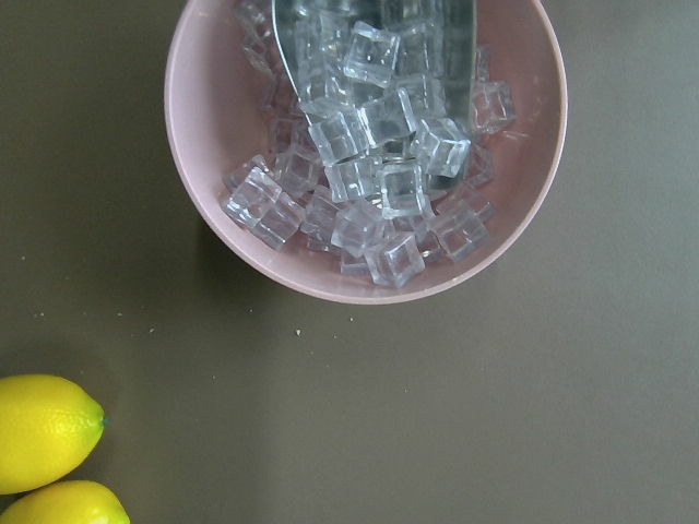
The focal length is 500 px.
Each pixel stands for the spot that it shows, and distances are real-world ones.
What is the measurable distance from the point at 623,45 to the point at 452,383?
0.876 feet

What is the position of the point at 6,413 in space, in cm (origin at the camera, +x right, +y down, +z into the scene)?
(-19.6, 8.7, 28.6)

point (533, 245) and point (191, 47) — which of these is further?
point (533, 245)

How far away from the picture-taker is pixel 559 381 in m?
0.354

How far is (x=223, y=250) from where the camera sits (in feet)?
1.134

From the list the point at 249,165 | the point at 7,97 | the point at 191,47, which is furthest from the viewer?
the point at 7,97

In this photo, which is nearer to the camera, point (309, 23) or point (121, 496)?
point (309, 23)

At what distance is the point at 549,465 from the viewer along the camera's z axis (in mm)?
354

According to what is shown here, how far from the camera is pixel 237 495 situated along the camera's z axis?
0.346m

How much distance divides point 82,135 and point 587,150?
0.348 meters

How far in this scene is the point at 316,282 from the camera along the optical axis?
27.0 cm

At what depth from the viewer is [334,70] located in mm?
260

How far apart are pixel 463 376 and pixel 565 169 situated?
6.34 inches

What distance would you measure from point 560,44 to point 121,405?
1.290 feet

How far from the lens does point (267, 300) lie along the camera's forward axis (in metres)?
0.347

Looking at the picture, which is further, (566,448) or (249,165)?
(566,448)

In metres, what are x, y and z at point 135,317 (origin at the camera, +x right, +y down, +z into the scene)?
(-0.146, 0.039, 0.343)

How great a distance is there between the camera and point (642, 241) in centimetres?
35.6

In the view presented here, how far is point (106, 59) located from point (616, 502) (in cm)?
46.9

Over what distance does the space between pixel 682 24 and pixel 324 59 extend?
0.275 metres

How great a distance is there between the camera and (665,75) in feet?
1.169

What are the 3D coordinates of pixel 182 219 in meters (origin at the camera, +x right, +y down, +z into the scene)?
(-0.115, -0.028, 0.345)

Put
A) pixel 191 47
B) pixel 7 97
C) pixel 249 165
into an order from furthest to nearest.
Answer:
pixel 7 97 → pixel 249 165 → pixel 191 47
